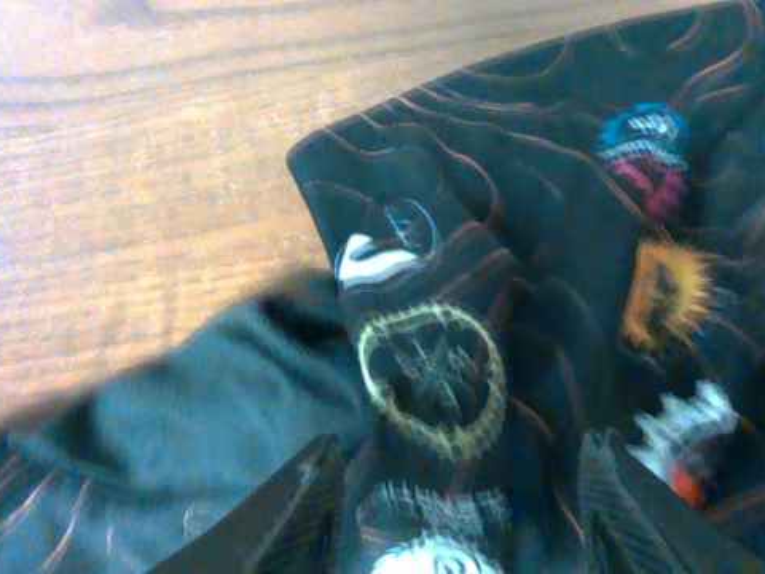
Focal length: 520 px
Input: Under 90 mm from my fingertips to the black fabric at (737, 133)? Return a boolean.
Output: false
